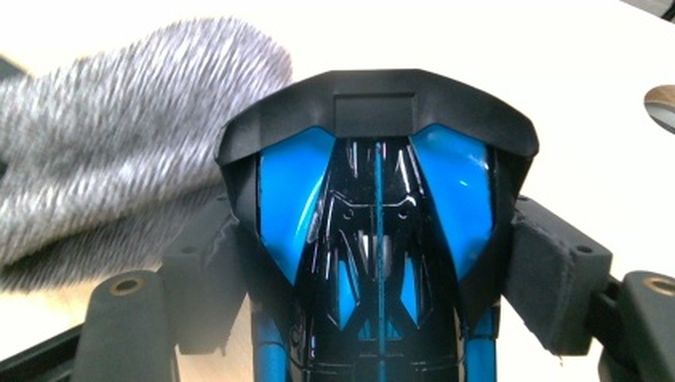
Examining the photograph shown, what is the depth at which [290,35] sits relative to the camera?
283 millimetres

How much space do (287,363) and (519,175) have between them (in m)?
0.07

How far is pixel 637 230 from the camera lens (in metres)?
0.19

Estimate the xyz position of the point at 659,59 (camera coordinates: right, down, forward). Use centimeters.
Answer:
(23.6, -9.6, 25.4)

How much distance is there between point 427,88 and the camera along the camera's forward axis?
0.07m

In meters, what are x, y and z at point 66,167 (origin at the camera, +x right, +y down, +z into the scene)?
(-0.091, -0.008, 0.116)

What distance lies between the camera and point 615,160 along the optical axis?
0.21 metres

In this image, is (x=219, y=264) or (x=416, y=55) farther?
(x=416, y=55)

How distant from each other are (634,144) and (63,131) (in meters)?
0.30

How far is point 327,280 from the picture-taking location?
0.250 feet

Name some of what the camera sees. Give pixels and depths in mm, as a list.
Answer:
- pouch (119, 181): 118 mm

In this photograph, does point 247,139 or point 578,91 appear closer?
point 247,139

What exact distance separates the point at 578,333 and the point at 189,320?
0.07m

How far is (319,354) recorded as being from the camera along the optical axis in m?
0.08

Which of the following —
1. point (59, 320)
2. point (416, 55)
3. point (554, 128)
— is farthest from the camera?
point (416, 55)

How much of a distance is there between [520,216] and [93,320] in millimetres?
84

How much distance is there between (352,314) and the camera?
3.02 inches

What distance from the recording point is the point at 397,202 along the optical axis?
74 mm
